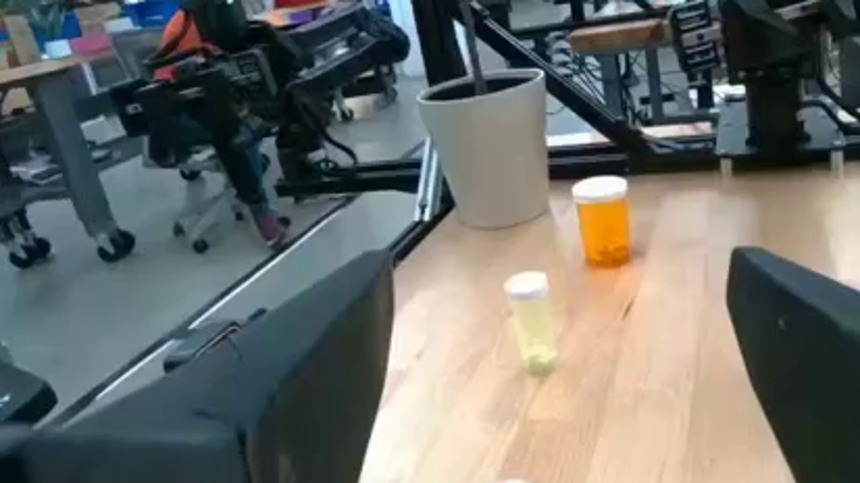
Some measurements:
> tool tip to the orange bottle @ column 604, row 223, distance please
About 436 mm
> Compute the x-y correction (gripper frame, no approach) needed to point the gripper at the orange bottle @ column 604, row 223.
Right 58 mm, then down 178 mm
